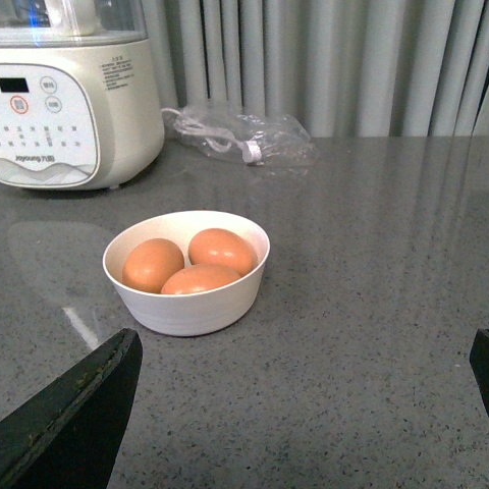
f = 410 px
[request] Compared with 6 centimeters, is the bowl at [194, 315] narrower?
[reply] No
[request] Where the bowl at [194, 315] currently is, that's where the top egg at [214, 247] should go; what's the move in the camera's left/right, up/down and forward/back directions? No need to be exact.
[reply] Left: 1 centimeter, down: 4 centimeters, back: 5 centimeters
